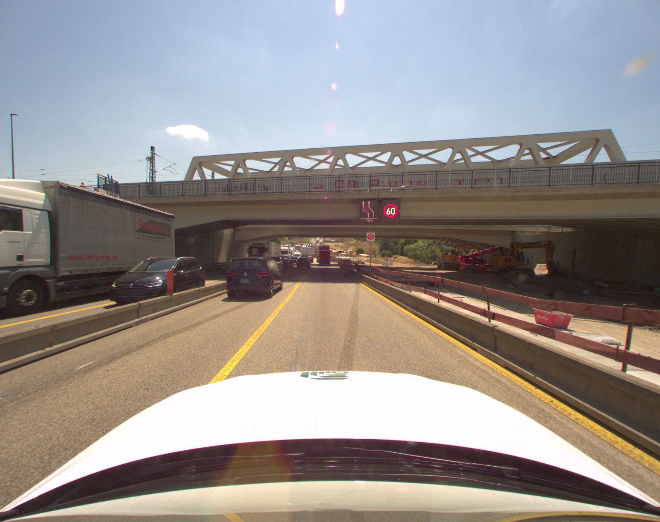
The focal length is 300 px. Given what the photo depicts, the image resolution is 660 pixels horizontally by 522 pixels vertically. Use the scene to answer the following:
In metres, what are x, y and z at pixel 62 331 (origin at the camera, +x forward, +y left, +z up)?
(4.87, 4.54, -1.19)

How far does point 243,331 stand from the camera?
20.5 feet

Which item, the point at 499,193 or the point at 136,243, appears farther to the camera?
the point at 499,193

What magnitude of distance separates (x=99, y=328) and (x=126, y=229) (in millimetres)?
7720

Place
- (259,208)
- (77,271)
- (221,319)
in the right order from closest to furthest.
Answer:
(221,319)
(77,271)
(259,208)

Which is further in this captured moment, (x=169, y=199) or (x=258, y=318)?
(x=169, y=199)

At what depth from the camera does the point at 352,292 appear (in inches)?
541

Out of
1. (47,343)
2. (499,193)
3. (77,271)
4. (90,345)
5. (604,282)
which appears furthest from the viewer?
(604,282)

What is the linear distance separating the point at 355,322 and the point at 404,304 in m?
2.71

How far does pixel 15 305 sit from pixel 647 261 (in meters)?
43.5

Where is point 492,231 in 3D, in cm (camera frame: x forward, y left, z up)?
(4897, -2629, 479)

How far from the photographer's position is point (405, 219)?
22566 mm

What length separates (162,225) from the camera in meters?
14.9

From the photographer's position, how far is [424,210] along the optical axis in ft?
74.0

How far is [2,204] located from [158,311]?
470cm

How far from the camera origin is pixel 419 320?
755 cm

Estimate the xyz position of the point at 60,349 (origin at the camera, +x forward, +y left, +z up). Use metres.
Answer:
(4.74, 4.45, -1.44)

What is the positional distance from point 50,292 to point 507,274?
35173 millimetres

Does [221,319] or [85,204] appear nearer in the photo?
[221,319]

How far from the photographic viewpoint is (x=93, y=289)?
1029 cm

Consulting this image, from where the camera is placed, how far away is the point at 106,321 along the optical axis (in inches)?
232

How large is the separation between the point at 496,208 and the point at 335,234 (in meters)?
34.7

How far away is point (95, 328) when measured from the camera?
221 inches
